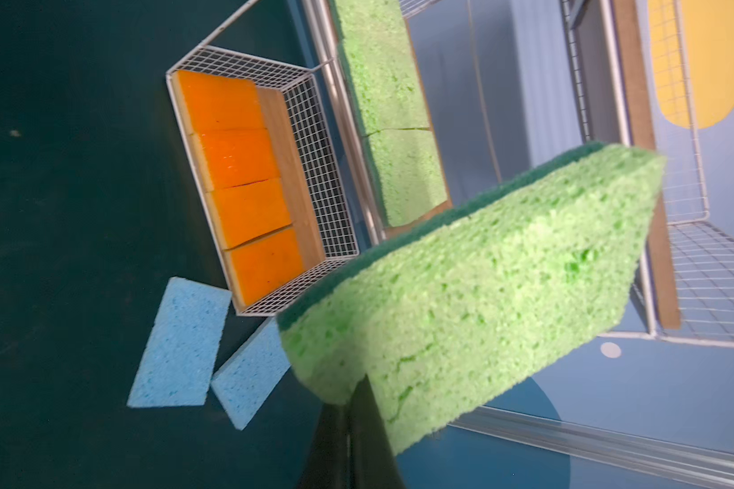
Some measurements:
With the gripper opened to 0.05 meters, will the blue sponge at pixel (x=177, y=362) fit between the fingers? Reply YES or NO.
NO
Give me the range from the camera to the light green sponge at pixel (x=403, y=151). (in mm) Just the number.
252
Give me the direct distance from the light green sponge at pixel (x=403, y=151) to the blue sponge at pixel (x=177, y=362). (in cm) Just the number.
31.4
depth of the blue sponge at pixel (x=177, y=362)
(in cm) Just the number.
32.6
